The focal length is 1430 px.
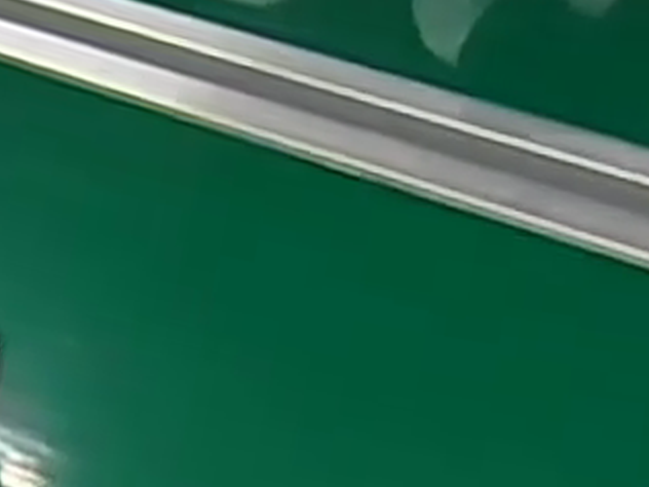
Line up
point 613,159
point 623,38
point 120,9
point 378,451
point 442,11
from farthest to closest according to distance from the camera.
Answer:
point 623,38 → point 442,11 → point 120,9 → point 378,451 → point 613,159

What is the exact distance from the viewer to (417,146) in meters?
0.951

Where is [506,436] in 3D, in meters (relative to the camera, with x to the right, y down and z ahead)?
(0.119, 0.126, 0.952)

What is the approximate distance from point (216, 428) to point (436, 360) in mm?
164

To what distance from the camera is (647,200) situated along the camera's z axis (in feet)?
2.810

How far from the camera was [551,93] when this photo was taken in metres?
1.387

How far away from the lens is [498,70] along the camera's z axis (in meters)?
1.397

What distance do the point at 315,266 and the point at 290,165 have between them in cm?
7.1

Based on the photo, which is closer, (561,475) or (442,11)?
(561,475)

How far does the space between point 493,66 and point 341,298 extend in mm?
493

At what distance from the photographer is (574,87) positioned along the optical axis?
4.524 feet

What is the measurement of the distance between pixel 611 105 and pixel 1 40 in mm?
624

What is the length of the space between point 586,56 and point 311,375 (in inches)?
20.63

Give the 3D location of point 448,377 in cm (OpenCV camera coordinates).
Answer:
(8.2, 8.8, 95.8)

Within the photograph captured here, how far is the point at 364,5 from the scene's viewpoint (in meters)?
1.421

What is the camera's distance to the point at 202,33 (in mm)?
1061

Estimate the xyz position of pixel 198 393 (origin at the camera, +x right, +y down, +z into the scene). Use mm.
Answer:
(-89, 105, 1008)

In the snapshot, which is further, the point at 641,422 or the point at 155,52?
the point at 155,52

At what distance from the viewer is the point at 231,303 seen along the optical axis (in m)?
0.992

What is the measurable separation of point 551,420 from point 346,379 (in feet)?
0.453

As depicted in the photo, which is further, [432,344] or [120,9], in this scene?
[120,9]

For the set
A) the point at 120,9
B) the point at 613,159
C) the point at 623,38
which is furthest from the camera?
the point at 623,38

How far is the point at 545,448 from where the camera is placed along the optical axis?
94.4 centimetres
